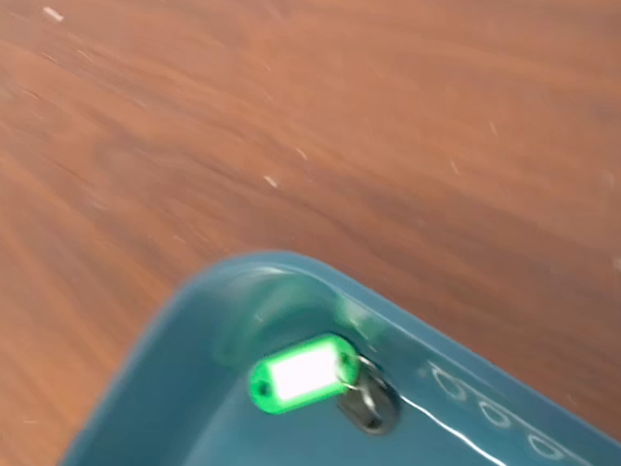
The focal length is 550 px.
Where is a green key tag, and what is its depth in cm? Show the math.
Position in the image: (312, 371)
Endpoints: (249, 392), (358, 356)
Apparent size = sqrt((358 - 249)^2 + (392 - 356)^2) = 115 px
Actual size: about 4.9 cm
Depth = focal length * actual size / apparent size = 550 * 4.9 / 115 = 23.4 cm
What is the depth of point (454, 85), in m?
0.258
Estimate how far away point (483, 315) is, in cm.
21.8
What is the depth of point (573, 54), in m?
0.240
